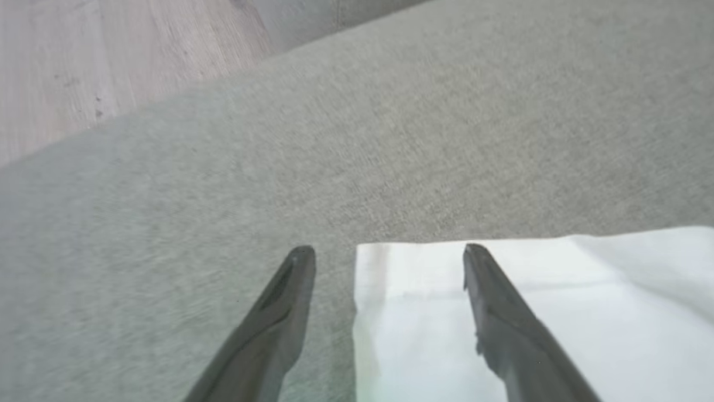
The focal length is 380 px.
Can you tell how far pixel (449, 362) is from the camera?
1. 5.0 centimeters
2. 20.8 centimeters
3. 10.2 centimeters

3

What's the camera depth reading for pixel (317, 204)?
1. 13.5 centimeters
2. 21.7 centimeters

1

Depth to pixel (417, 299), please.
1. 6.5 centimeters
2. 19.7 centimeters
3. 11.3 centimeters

3

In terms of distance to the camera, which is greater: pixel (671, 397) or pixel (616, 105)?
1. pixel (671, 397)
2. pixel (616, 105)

2

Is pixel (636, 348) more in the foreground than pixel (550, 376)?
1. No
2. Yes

1

